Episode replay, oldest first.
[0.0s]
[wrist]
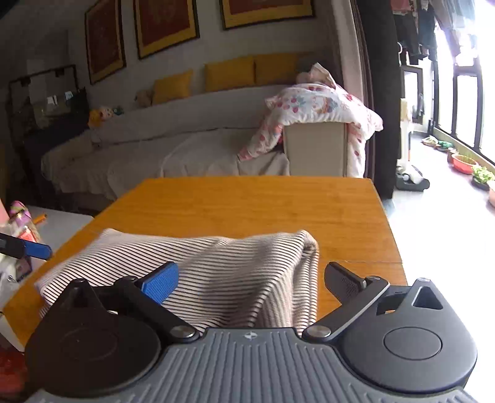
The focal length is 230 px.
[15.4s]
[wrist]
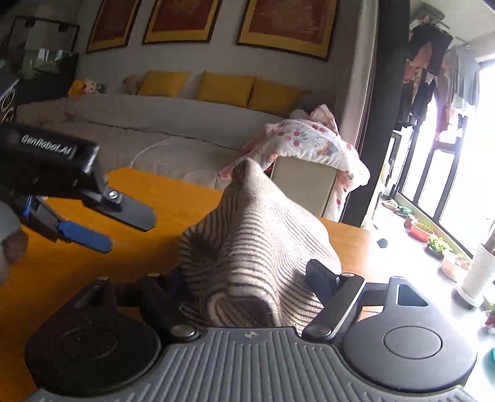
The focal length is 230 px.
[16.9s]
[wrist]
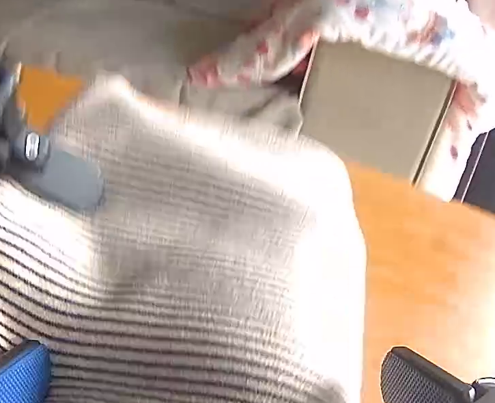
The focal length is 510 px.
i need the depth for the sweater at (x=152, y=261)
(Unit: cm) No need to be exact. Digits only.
16
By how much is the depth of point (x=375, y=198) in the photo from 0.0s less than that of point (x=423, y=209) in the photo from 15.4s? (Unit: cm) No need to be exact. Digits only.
219
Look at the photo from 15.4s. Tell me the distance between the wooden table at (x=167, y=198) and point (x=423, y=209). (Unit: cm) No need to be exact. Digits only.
338
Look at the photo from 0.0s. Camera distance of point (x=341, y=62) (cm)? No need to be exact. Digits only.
88
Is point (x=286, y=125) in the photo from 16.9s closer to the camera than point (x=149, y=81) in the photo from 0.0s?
Yes.
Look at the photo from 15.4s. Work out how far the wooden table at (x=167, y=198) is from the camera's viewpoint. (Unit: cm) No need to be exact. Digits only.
39
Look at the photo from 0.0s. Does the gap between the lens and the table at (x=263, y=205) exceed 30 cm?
Yes.
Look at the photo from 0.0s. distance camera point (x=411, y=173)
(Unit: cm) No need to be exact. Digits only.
144
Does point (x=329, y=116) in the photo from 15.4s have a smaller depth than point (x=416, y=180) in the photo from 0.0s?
Yes.
